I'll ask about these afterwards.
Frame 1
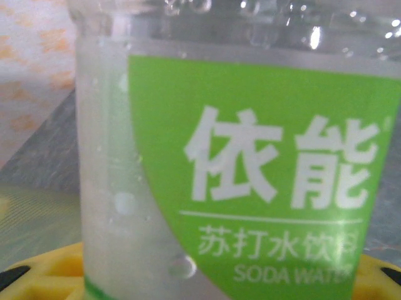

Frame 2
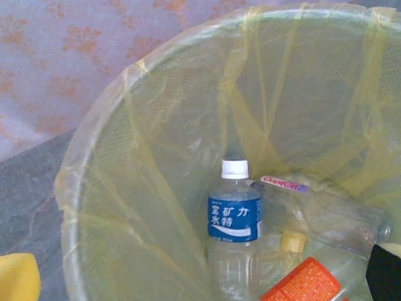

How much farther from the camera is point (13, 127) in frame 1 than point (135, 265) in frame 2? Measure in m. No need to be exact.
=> 0.32 metres
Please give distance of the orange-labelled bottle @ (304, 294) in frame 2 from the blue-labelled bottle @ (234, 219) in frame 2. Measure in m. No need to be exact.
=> about 0.10 metres
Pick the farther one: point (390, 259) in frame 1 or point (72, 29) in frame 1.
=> point (72, 29) in frame 1
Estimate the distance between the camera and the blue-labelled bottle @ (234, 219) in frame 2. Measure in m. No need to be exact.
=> about 0.37 metres
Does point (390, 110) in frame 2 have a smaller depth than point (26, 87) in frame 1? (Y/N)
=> Y
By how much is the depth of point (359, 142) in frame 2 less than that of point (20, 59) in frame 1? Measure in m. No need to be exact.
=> 0.15 metres
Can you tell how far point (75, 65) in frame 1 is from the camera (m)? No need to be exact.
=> about 0.54 metres
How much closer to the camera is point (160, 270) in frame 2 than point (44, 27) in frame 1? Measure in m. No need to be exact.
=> 0.18 metres
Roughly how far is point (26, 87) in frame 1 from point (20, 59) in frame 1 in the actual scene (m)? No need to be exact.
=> about 0.07 metres
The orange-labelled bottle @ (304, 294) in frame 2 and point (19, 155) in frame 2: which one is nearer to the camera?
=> the orange-labelled bottle @ (304, 294) in frame 2
